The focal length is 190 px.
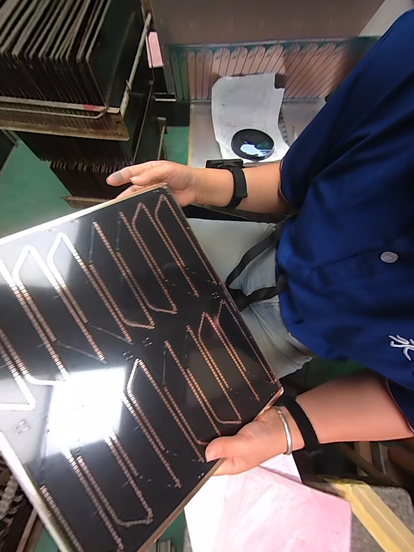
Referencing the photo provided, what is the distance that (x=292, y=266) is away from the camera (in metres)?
0.303

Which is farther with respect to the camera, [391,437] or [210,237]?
[210,237]

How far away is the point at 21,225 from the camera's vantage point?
39.14 inches

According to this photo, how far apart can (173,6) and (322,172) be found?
517 millimetres

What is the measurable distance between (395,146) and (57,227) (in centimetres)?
35.7

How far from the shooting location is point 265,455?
26.8 centimetres

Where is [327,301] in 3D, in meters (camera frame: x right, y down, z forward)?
(0.156, 0.032, 0.254)

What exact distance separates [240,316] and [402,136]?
25.8 cm

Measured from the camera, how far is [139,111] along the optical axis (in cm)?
106.8

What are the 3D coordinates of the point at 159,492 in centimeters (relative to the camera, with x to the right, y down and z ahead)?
(-5.7, 25.6, 23.1)

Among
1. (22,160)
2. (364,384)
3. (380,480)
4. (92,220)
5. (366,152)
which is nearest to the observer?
(366,152)

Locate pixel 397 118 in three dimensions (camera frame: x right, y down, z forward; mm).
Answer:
(153, -128, 155)

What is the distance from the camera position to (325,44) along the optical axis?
1.330 ft

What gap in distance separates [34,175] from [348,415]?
1.706 meters

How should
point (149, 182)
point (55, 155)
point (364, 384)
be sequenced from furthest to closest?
point (55, 155), point (364, 384), point (149, 182)

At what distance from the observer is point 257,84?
1.681ft

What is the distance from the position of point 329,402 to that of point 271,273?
0.231m

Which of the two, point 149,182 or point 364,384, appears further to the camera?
point 364,384

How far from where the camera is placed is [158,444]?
24.1 cm

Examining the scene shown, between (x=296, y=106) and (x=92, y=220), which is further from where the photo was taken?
(x=296, y=106)

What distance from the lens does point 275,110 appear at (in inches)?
22.60

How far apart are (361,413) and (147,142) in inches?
53.84

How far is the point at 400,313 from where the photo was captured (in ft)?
0.608
